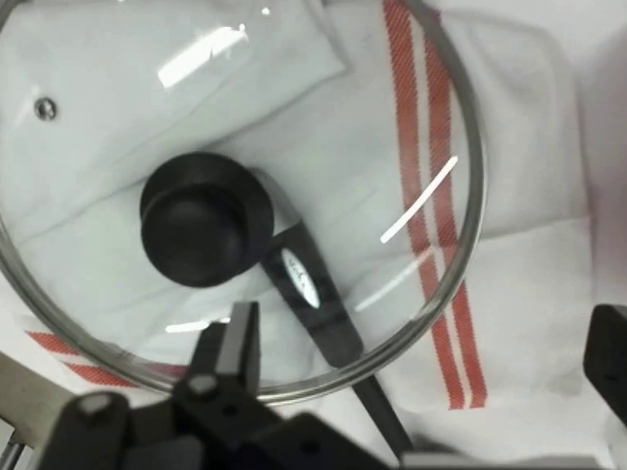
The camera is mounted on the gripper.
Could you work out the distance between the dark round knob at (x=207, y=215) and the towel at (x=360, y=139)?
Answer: 8.3 centimeters.
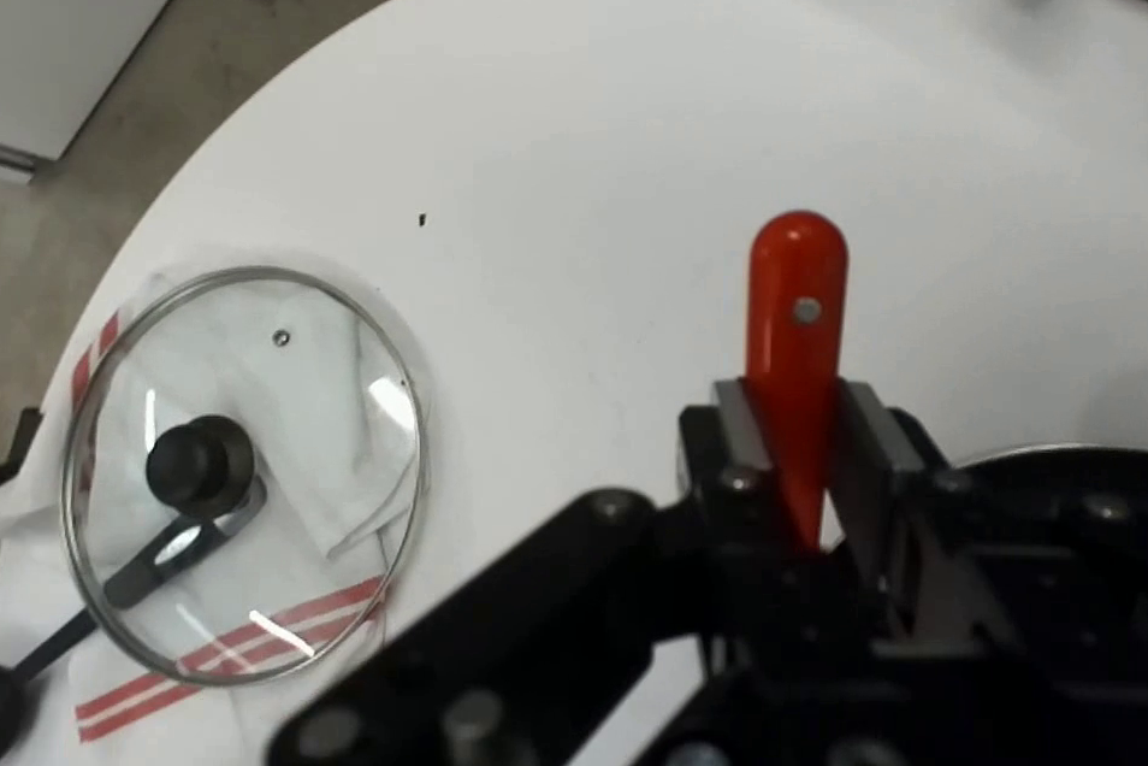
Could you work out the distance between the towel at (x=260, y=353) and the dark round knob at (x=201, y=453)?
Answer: 7.3 centimeters.
